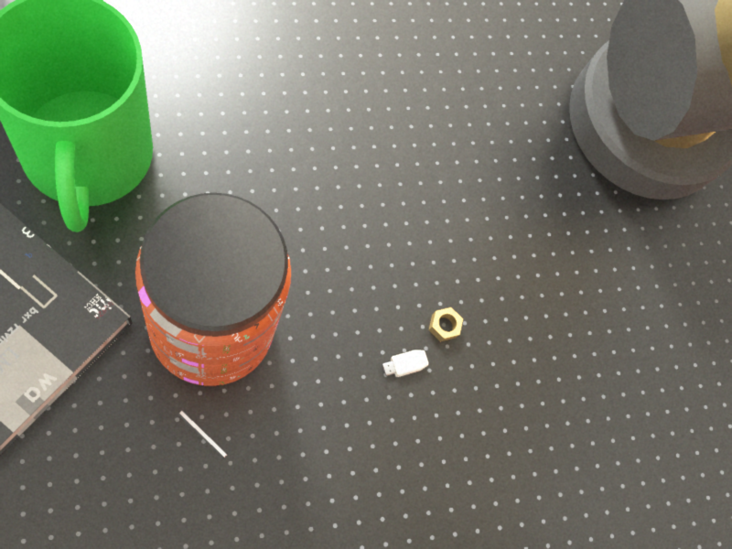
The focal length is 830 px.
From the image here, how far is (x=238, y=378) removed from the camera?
20.50 inches

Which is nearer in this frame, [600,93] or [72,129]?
[72,129]

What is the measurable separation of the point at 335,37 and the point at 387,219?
0.148m

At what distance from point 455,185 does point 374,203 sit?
0.205 ft

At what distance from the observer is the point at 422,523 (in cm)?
52.4

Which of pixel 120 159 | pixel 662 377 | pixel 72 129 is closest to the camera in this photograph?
pixel 72 129

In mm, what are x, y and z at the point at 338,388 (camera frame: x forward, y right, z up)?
(541, -18, -74)

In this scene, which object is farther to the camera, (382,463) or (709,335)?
(709,335)

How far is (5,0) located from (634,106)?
1.454 feet

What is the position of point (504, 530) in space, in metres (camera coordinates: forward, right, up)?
(0.533, 0.089, -0.164)

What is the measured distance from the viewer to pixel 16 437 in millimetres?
495

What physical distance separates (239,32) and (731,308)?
1.363 ft

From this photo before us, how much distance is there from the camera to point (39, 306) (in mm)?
504

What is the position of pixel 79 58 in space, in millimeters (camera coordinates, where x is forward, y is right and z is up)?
(530, -183, 138)

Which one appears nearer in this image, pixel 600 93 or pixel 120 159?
pixel 120 159

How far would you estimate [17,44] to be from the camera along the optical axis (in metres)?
0.488

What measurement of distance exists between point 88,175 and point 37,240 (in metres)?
0.054

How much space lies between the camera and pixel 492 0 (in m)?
0.661

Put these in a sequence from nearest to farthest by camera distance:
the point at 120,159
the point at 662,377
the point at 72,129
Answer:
the point at 72,129 < the point at 120,159 < the point at 662,377

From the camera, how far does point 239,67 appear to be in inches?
23.62

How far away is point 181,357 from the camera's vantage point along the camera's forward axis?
457 mm

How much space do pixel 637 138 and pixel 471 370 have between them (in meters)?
0.210

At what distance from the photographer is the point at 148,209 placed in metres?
0.554
